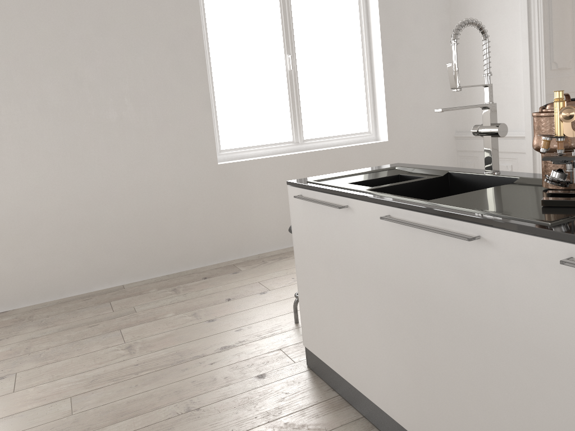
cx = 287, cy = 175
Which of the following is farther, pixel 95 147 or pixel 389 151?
pixel 389 151

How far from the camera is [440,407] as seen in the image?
1483 mm

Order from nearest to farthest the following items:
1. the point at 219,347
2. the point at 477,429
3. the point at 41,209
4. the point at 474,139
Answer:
the point at 477,429 → the point at 219,347 → the point at 41,209 → the point at 474,139

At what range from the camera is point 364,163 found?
4.76m

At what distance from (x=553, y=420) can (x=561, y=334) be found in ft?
0.72

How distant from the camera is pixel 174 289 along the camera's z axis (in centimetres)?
360

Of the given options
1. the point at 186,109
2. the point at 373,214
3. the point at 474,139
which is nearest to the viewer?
the point at 373,214

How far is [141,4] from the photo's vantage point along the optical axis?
3778 millimetres

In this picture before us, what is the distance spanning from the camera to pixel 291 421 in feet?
6.35

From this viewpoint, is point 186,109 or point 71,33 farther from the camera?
point 186,109

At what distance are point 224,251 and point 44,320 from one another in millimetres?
1466

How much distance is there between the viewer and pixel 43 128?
3551 mm

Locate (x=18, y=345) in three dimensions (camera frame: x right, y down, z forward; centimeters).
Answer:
(-157, 99, 289)

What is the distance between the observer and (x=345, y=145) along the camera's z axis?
4799 millimetres

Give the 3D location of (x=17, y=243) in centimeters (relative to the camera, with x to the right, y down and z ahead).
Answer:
(-192, 48, 353)

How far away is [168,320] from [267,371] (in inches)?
37.9

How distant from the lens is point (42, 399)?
89.5 inches

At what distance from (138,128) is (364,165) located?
6.97ft

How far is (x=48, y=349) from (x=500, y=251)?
2587 mm

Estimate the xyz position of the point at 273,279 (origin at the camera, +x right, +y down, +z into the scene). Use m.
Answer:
(-0.10, 0.76, 3.61)

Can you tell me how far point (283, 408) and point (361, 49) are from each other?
3674mm

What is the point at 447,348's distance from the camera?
1415mm

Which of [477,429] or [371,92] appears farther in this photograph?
[371,92]
